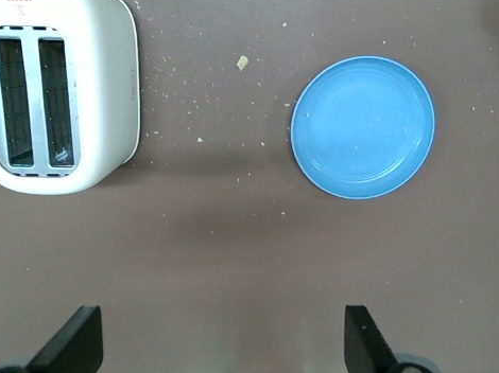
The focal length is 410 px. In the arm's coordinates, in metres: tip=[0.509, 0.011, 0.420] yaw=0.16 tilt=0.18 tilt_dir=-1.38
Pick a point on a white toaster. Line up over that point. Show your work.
White toaster: at (52, 56)
Spot straight below the gripper: (241, 122)
Gap right in the picture ≈ -0.188 m
Gap up in the picture ≈ 0.098 m
Picture right, in the arm's axes = (cos(yaw), sin(yaw)) = (cos(0.16), sin(0.16)) = (0.987, 0.159)
Picture up, in the arm's axes = (-sin(yaw), cos(yaw)) = (-0.159, 0.987)
Move = gap right × picture right + gap up × picture up = -0.188 × (0.987, 0.159) + 0.098 × (-0.159, 0.987) = (-0.201, 0.067) m
Target = tip + move = (0.509, 0.011) + (-0.201, 0.067) = (0.308, 0.078) m
Distance to move = √((-0.201)² + 0.067²) = 0.212 m
Lined up to begin with (within 0.02 m)? 0.212 ≥ 0.02, so no
